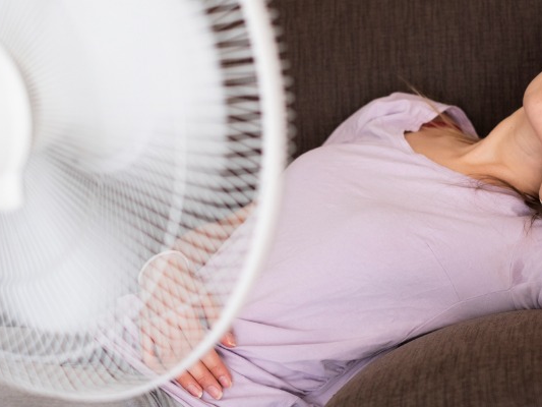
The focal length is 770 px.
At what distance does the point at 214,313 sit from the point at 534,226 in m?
0.73

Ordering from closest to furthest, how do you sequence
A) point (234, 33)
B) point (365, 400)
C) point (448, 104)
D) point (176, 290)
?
point (234, 33) → point (176, 290) → point (365, 400) → point (448, 104)

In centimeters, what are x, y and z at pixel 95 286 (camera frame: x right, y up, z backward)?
(-15, -7, -66)

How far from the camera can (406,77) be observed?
5.12 ft

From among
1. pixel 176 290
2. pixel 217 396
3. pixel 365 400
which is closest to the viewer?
pixel 176 290

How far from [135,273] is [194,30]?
0.74 feet

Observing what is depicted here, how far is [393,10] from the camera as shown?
1558 mm

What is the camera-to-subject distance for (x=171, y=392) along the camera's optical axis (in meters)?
1.15

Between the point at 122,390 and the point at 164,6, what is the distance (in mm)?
298

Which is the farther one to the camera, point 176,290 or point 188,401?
point 188,401

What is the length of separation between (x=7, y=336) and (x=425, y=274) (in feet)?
2.11

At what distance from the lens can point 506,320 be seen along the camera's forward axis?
37.5 inches

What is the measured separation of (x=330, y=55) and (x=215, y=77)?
1085 millimetres

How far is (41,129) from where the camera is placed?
1.97 ft

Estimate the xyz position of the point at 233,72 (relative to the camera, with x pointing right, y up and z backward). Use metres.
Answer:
(-0.03, 0.09, -0.52)

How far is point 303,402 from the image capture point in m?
1.19

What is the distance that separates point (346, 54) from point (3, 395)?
916mm

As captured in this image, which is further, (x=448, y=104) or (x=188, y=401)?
(x=448, y=104)

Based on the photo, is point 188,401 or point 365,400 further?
point 188,401

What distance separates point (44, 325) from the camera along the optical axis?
0.68 m

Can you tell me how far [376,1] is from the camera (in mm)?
1565

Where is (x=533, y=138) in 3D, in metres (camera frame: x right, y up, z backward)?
(0.43, 0.11, -1.25)

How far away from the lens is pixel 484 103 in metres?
1.54
